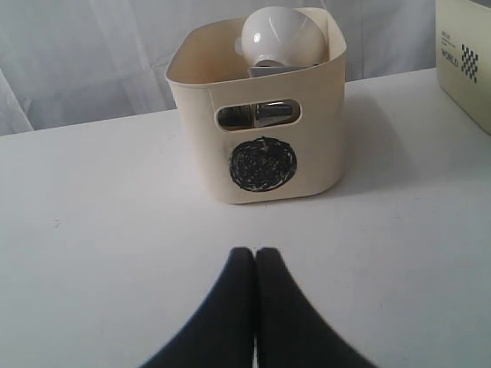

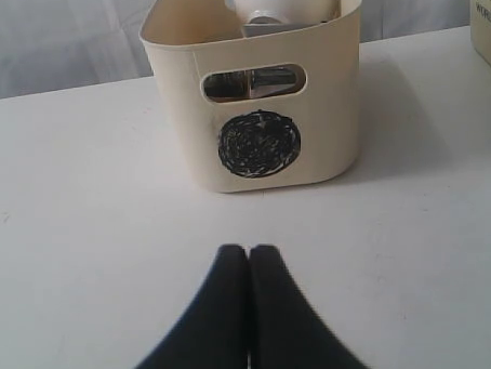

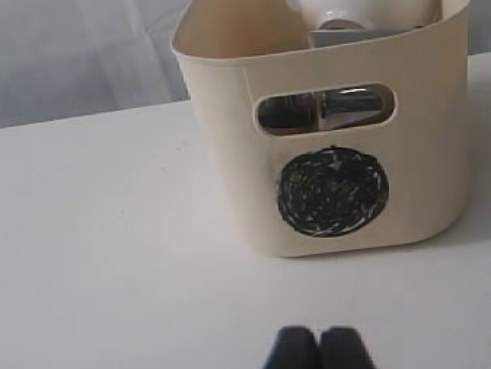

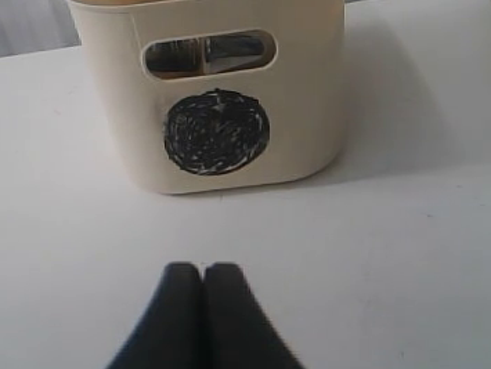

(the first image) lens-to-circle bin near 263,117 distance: 41 centimeters
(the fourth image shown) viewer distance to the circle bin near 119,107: 42 centimeters
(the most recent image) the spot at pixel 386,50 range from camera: 61 centimeters
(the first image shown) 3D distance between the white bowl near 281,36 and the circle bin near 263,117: 14 centimeters
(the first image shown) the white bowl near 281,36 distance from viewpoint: 50 centimeters
